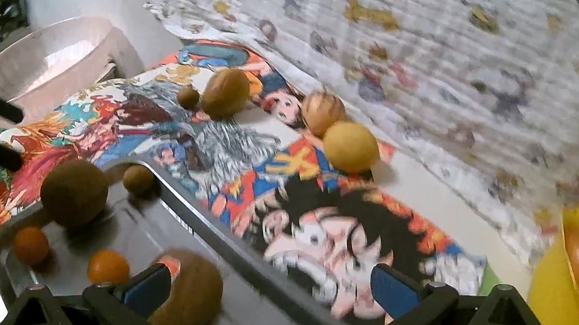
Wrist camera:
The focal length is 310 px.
Input: If the small brown fruit at pixel (229,86) were pushed directly away from the yellow round fruit at pixel (349,144), would it move to the left or right in the image?
Output: left
Input: Which has fewer pixel columns between it and the image's right edge: the small brown fruit at pixel (229,86) or the yellow round fruit at pixel (349,144)?
Output: the yellow round fruit
